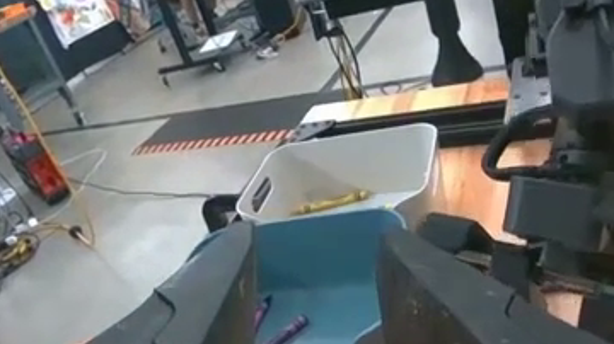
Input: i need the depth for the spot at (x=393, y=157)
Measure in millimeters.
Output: About 612 millimeters from the camera.
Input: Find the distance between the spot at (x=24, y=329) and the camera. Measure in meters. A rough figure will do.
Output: Close to 2.19 meters.
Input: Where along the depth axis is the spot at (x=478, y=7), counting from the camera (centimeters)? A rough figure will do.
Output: Somewhere near 346 centimeters.
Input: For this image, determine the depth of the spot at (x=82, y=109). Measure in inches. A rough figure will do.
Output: About 186 inches from the camera.
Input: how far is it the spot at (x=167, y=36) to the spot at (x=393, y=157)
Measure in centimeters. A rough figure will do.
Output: Roughly 526 centimeters.
